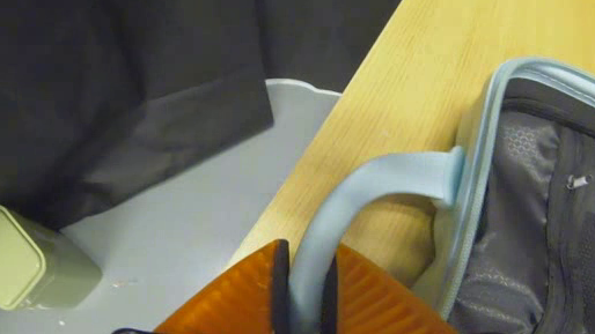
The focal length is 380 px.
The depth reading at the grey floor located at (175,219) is 89.8 centimeters.
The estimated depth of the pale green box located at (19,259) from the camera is 50.9 centimeters.
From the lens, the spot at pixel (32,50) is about 37.5 centimeters away.
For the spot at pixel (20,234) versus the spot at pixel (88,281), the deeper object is the spot at pixel (88,281).
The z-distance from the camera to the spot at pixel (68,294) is 68.4 centimeters.
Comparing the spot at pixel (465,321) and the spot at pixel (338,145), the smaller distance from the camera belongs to the spot at pixel (465,321).
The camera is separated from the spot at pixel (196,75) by 72.6 centimeters.
